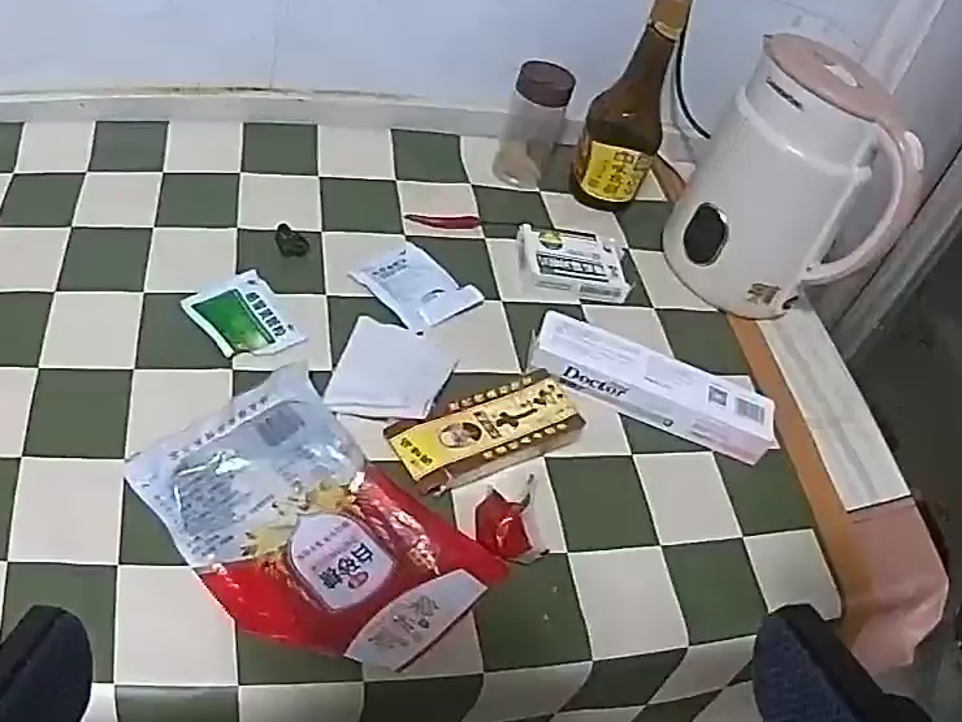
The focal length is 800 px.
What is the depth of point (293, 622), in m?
0.455
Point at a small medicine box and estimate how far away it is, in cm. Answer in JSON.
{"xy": [572, 262], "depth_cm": 69.5}
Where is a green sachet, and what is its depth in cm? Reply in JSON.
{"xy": [242, 314], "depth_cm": 60.6}
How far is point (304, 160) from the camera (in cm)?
73.9
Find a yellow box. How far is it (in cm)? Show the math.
Position in the image: (488, 429)
Endpoints: (471, 394), (499, 469)
Size in pixels = √((499 - 471)² + (469 - 394)²) = 80 px
Real size ≈ 5.9 cm
Distance from the camera = focal length · real size / size in pixels = 800 · 5.9 / 80 = 59.0 cm
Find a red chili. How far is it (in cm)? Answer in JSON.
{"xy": [443, 221], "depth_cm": 71.9}
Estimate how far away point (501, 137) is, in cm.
82.3
